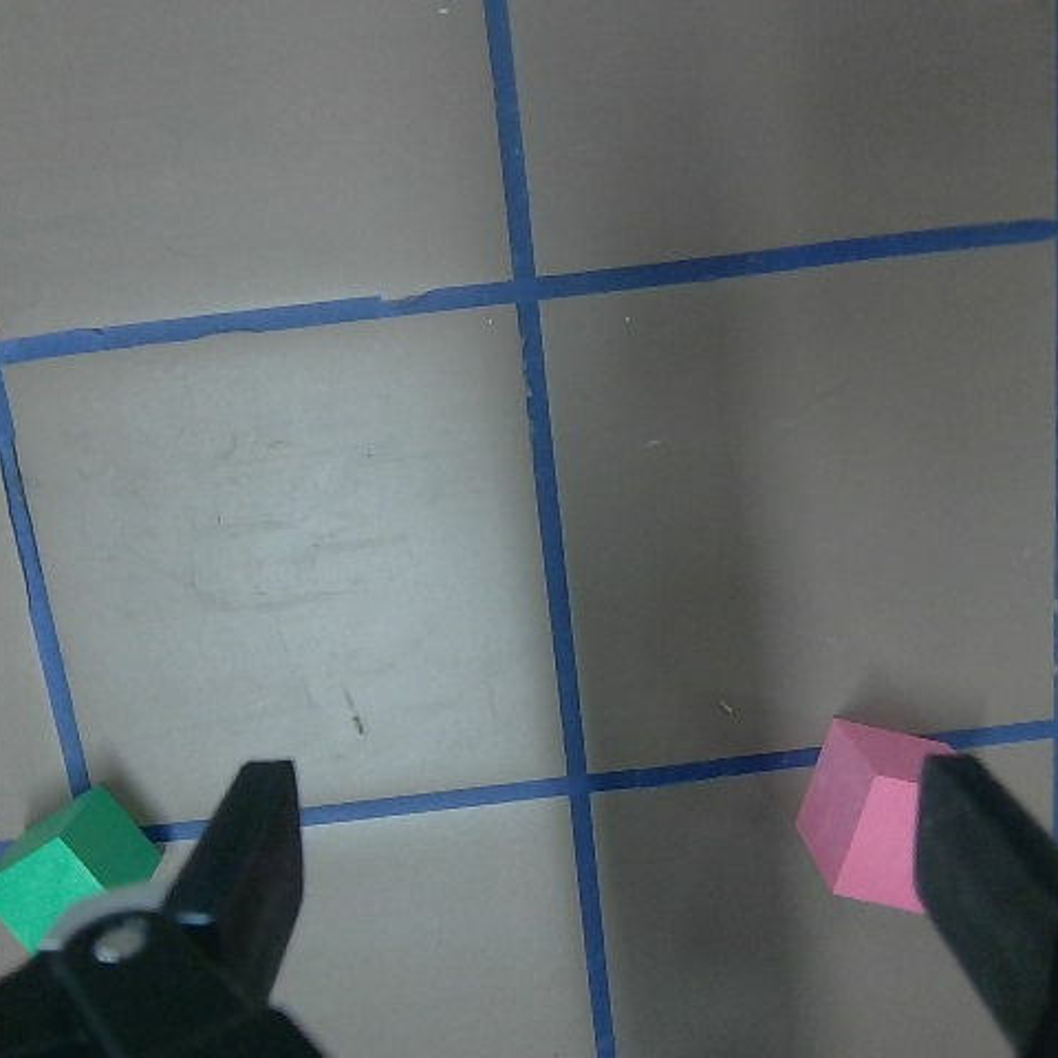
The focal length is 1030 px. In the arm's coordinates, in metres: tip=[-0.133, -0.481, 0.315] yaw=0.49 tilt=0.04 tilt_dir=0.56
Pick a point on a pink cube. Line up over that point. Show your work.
Pink cube: at (856, 821)
Where the gripper would land: (546, 470)
Offset right in the image ≈ 0.130 m
Offset up in the image ≈ -0.149 m
Image right, in the arm's axes = (cos(yaw), sin(yaw)) = (cos(0.49), sin(0.49)) = (0.882, 0.471)
Image up, in the arm's axes = (-sin(yaw), cos(yaw)) = (-0.471, 0.882)
Move = offset right * image right + offset up * image up = 0.130 * (0.882, 0.471) + (-0.149) * (-0.471, 0.882) = (0.185, -0.070) m
Goal = tip + move = (-0.133, -0.481) + (0.185, -0.070) = (0.052, -0.551) m
Length of the move = sqrt(0.185^2 + (-0.070)^2) = 0.198 m
Already lined up (within 0.02 m)? 0.198 >= 0.02, so no
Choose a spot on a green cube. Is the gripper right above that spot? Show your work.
Green cube: at (87, 849)
Where the gripper would land: (546, 470)
Offset right in the image ≈ -0.210 m
Offset up in the image ≈ -0.161 m
Image right, in the arm's axes = (cos(yaw), sin(yaw)) = (cos(0.49), sin(0.49)) = (0.882, 0.471)
Image up, in the arm's axes = (-sin(yaw), cos(yaw)) = (-0.471, 0.882)
Move = offset right * image right + offset up * image up = -0.210 * (0.882, 0.471) + (-0.161) * (-0.471, 0.882) = (-0.109, -0.241) m
Goal = tip + move = (-0.133, -0.481) + (-0.109, -0.241) = (-0.242, -0.722) m
Length of the move = sqrt((-0.109)^2 + (-0.241)^2) = 0.265 m
Lined up (within 0.02 m)? 0.265 >= 0.02, so no
